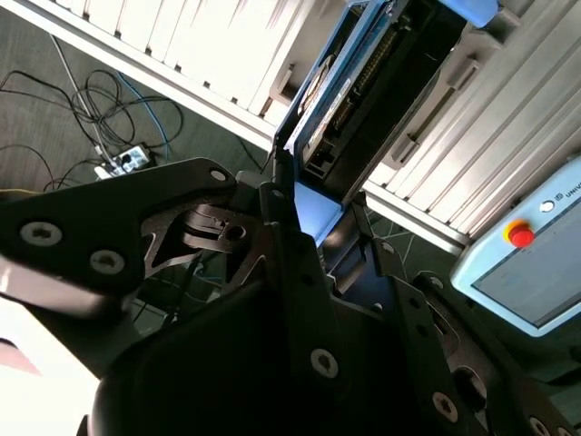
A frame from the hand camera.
[request] Which is more close to camera, the point at (x=68, y=124) or the point at (x=191, y=219)? Tell me briefly.
[reply] It looks like the point at (x=191, y=219) is nearer.
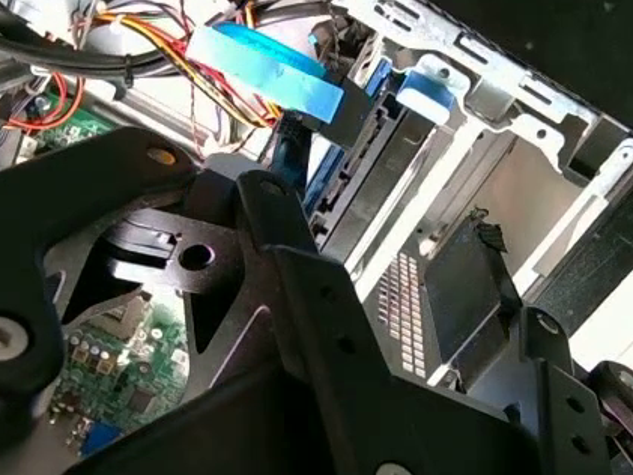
[request] Which is more close to camera, the point at (x=266, y=295) or the point at (x=531, y=217)? Tell me briefly.
[reply] It looks like the point at (x=266, y=295) is nearer.
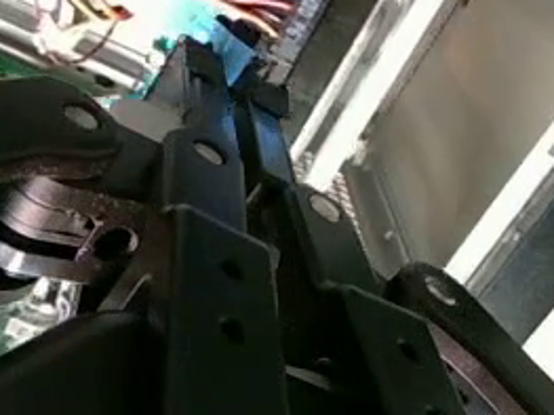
[request] Which is more close to camera, the point at (x=550, y=150) or the point at (x=47, y=369)? Tell me briefly.
[reply] It looks like the point at (x=47, y=369) is nearer.
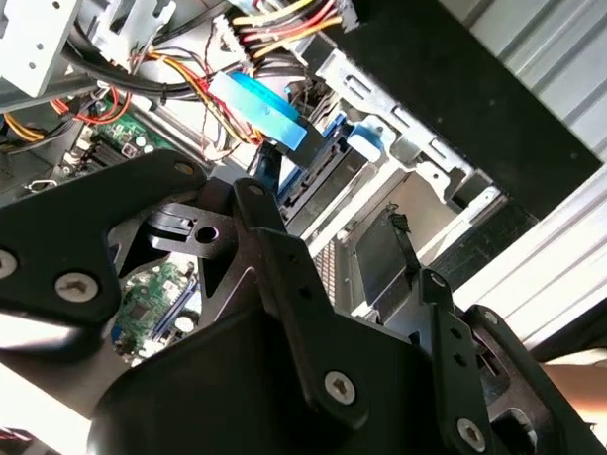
[request] Which is more close to camera, the point at (x=107, y=282) or the point at (x=357, y=152)? Tell me briefly.
[reply] It looks like the point at (x=107, y=282) is nearer.
